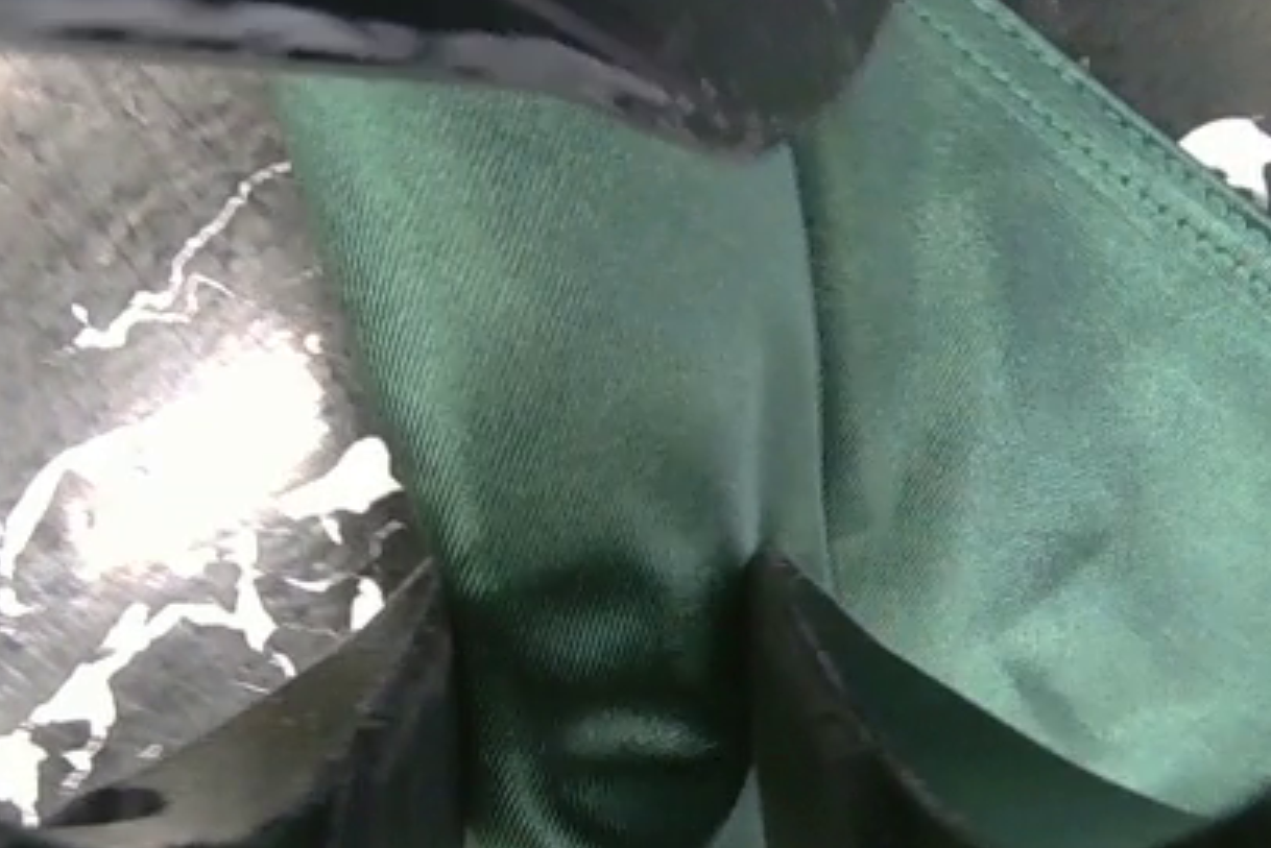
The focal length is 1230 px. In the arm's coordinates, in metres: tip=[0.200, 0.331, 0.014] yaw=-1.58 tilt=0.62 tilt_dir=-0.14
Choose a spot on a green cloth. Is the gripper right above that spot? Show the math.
Green cloth: pixel (972, 355)
Where the gripper would land: (611, 576)
Offset right in the picture ~ 0.045 m
Offset up in the picture ~ 0.026 m
Picture right, in the arm's axes = (cos(yaw), sin(yaw)) = (cos(-1.58), sin(-1.58)) = (-0.009, -1.000)
Picture up, in the arm's axes = (-sin(yaw), cos(yaw)) = (1.000, -0.009)
Move = offset right * picture right + offset up * picture up = 0.045 * (-0.009, -1.000) + 0.026 * (1.000, -0.009) = (0.026, -0.045) m
New position = tip + move = (0.200, 0.331) + (0.026, -0.045) = (0.226, 0.286) m
Length of the move = sqrt(0.026**2 + (-0.045)**2) = 0.052 m
Lined up (within 0.02 m)? 0.052 >= 0.02, so no
